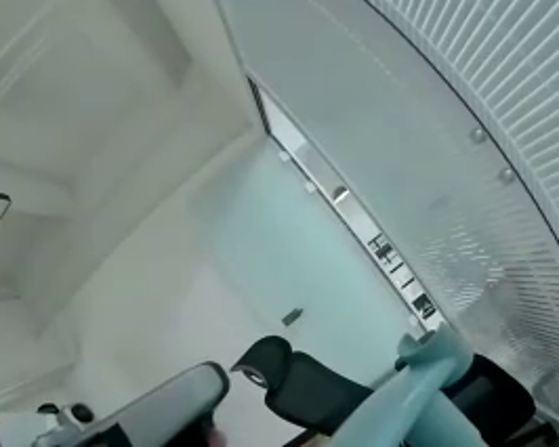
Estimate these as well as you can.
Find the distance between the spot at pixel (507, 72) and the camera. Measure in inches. 17.9 inches
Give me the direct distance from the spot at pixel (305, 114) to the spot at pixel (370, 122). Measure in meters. 0.601 meters
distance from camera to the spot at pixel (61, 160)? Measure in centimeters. 284.5 centimeters
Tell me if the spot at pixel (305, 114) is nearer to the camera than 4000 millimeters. Yep
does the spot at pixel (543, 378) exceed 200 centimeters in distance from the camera Nope
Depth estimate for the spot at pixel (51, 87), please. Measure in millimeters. 2288 millimeters
